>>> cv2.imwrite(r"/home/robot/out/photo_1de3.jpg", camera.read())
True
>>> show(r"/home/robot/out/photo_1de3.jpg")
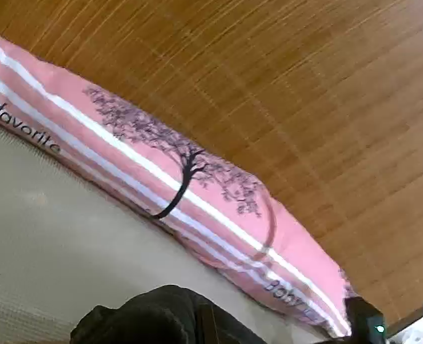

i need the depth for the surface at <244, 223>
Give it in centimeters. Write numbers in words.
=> Thirty-six centimetres.
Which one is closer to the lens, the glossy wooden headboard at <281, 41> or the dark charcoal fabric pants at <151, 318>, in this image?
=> The dark charcoal fabric pants.
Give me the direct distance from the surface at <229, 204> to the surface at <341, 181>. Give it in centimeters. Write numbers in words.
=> Thirty-one centimetres.
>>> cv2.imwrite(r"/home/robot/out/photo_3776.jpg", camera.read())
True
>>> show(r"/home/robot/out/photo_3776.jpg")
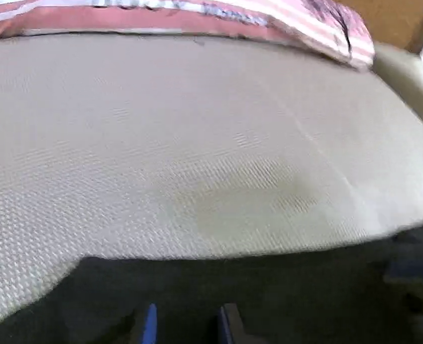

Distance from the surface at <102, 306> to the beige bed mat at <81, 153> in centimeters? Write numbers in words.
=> Nine centimetres.
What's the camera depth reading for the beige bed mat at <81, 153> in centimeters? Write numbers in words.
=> Seventeen centimetres.
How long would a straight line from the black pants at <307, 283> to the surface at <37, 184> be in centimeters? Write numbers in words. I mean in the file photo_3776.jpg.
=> Fifteen centimetres.
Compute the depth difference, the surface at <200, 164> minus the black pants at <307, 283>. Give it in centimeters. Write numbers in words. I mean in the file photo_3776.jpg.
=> Four centimetres.
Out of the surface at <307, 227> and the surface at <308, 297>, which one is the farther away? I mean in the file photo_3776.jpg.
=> The surface at <307, 227>.
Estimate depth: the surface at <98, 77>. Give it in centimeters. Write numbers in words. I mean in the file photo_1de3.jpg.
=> Forty-two centimetres.
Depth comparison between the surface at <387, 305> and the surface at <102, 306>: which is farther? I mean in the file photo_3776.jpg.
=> The surface at <387, 305>.
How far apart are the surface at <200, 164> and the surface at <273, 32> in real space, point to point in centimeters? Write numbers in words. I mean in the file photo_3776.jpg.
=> Twenty-seven centimetres.
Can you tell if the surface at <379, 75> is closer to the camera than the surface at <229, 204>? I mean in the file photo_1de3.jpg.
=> No.
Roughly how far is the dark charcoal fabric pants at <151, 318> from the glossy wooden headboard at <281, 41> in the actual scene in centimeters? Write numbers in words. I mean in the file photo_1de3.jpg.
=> Forty-two centimetres.
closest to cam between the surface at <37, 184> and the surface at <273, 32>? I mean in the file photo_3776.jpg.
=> The surface at <37, 184>.
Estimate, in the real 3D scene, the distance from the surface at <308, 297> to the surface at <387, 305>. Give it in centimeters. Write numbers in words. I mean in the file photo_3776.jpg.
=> Seven centimetres.
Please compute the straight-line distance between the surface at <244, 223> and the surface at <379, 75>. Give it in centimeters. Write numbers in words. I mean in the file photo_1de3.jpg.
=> Thirty-four centimetres.
